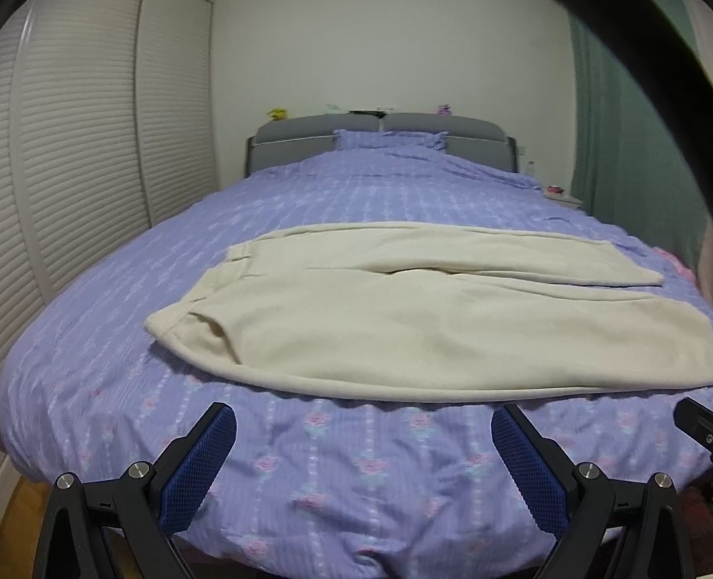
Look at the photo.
How far is the cream pants located at (287,322) from where the picture was taken?

~34.3 centimetres.

At which pixel can you see a purple bed, and how far away, in cm?

(367,478), 21.1 centimetres

